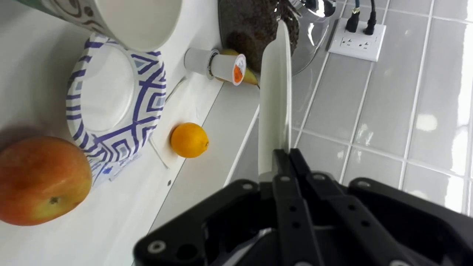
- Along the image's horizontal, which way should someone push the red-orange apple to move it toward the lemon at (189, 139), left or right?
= right
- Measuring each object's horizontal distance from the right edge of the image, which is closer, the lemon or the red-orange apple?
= the lemon
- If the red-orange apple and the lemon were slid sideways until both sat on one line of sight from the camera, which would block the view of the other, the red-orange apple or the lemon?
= the red-orange apple
